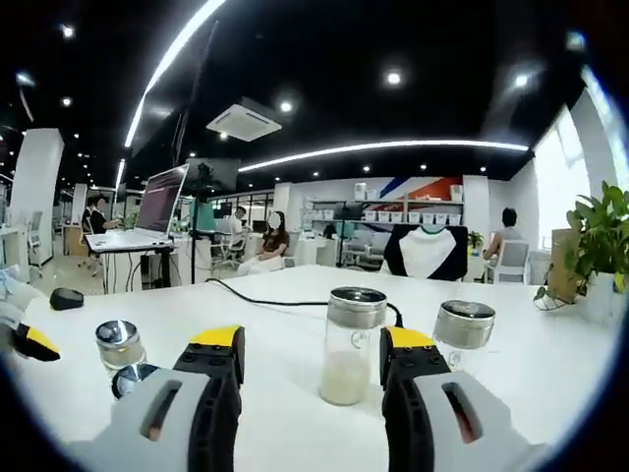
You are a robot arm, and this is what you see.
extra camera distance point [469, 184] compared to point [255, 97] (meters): 1.2
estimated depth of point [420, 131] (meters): 3.1
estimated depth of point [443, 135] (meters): 3.0
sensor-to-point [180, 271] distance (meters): 1.7
